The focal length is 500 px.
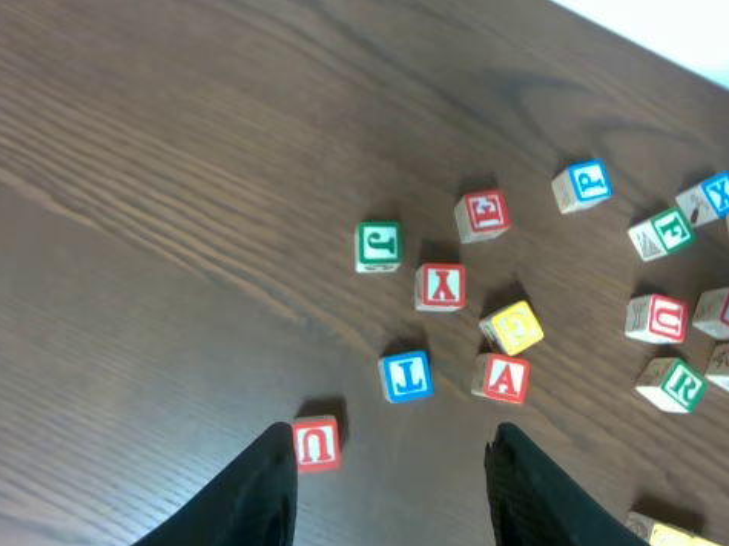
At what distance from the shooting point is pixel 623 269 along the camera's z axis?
15.56 inches

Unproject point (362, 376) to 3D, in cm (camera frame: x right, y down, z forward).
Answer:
(-0.1, 7.5, 36.3)

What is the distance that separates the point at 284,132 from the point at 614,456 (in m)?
0.35

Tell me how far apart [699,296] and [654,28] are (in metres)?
0.23

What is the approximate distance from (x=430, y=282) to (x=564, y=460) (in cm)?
16.9

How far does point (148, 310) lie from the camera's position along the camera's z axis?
359 millimetres

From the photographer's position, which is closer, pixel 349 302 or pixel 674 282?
pixel 349 302

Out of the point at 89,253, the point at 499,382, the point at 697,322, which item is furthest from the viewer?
the point at 697,322

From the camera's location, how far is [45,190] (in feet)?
1.21

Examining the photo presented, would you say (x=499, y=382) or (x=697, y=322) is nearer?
(x=499, y=382)

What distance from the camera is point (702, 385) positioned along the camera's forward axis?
1.157 feet

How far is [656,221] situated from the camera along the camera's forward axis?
373 millimetres

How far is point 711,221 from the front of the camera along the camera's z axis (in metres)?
0.41

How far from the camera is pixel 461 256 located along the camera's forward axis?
1.265 feet

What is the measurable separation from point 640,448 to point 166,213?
39.9 centimetres

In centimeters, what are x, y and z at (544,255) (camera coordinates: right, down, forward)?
(14.4, -1.4, 39.2)

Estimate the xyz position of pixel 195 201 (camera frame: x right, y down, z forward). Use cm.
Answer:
(-12.5, -5.3, 37.6)

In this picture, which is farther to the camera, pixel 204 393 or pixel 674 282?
pixel 674 282

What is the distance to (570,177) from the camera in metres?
0.38

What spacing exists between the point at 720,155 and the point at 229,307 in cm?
43.5

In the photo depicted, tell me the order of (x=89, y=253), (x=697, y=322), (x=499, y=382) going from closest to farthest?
(x=499, y=382) < (x=89, y=253) < (x=697, y=322)

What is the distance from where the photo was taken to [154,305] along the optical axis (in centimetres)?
36.0

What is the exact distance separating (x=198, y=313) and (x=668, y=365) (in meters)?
0.35
